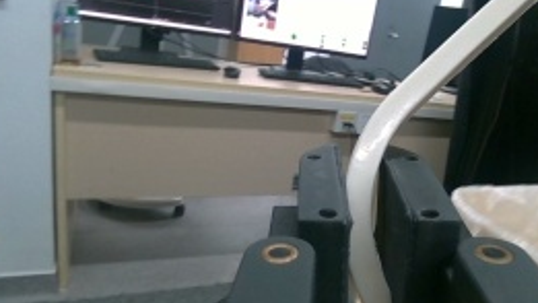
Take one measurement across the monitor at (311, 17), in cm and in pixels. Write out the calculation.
Actual span ≈ 57.5 cm
Edges: (242, 3), (371, 29)
Apparent span = sqrt((371 - 242)^2 + (29 - 3)^2) = 132 px
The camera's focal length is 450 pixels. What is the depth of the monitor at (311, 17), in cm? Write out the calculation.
Depth = focal length * actual span / apparent span = 450 * 57.5 / 132 = 196.0 cm
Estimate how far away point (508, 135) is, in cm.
156.5
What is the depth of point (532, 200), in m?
0.310
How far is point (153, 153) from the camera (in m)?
1.455
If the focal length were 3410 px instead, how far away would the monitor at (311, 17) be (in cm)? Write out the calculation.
Depth = focal length * actual span / apparent span = 3410 * 57.5 / 132 = 1485.4 cm
